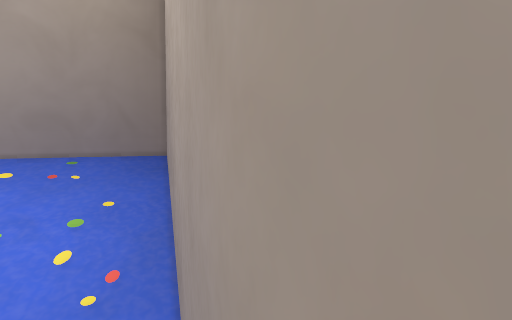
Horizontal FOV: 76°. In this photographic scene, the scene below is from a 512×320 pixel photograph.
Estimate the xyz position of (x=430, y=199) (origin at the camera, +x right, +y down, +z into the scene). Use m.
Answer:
(0.048, 0.011, 0.090)

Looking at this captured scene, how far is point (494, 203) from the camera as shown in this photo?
0.238 feet

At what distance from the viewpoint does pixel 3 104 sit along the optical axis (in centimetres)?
240.5

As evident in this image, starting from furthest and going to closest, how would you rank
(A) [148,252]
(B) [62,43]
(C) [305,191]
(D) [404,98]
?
(B) [62,43] → (A) [148,252] → (C) [305,191] → (D) [404,98]

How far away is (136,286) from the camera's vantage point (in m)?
1.484

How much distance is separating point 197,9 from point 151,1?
2150 millimetres

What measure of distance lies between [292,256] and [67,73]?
108.72 inches

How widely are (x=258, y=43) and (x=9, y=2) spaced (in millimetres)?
2732

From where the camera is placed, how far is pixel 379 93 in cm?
10.9

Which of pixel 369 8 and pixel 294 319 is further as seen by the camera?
pixel 294 319

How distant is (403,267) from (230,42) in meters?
0.279

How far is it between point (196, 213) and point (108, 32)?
2.252 m

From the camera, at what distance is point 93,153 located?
272.1 centimetres

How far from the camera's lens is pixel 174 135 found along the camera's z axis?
148.9 cm

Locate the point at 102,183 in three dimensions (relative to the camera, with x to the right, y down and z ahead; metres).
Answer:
(-1.099, 0.168, 2.332)

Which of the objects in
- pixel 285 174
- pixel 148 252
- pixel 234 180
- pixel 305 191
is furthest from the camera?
pixel 148 252

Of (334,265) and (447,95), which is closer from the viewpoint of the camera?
(447,95)

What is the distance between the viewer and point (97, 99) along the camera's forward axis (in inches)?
101.01

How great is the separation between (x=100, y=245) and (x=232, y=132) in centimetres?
167.5

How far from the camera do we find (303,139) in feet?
0.548

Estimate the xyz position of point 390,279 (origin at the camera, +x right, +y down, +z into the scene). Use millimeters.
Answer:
(44, 39, 106)

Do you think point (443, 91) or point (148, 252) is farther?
point (148, 252)

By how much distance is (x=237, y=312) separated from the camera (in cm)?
32.4
